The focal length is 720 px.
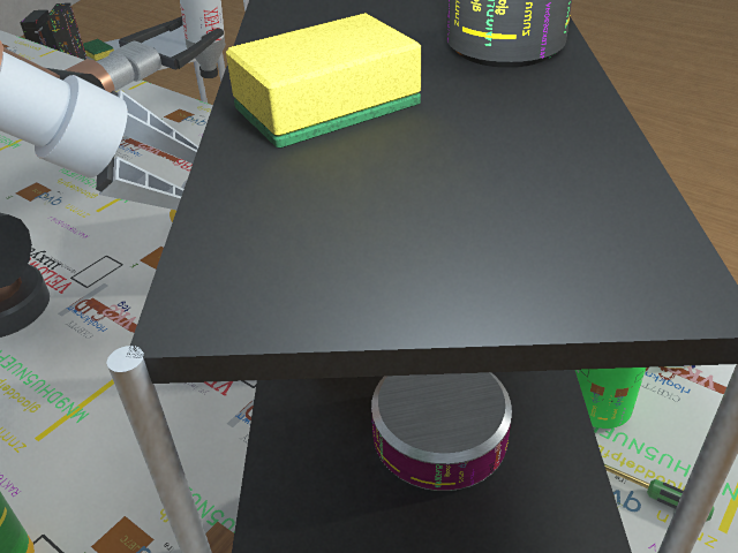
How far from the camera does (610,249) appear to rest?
11.21 inches

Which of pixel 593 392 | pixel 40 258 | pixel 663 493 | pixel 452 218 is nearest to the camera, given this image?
pixel 452 218

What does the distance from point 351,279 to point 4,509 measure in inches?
18.34

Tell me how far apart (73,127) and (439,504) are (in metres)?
0.442

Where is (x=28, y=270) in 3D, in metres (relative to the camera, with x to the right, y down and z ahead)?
(-0.423, -0.008, 0.892)

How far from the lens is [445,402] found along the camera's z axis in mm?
435

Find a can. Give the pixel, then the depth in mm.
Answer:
(441, 427), 420 mm

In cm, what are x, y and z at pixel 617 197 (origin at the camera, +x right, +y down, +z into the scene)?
(10.8, -3.4, 31.2)

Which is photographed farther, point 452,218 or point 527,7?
point 527,7

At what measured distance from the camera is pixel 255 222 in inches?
12.14

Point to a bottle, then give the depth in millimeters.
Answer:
(200,25), 1139 millimeters

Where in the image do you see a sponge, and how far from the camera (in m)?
(324, 78), 0.347 m

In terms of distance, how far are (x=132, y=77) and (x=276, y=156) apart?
0.794 metres

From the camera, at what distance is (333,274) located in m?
0.279

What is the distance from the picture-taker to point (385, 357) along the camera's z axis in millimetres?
250

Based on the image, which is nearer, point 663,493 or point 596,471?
point 596,471

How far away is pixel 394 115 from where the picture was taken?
37.9 centimetres

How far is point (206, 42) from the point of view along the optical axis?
3.669 feet

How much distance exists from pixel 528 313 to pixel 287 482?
0.236 metres

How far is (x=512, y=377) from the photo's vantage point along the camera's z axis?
49.4cm
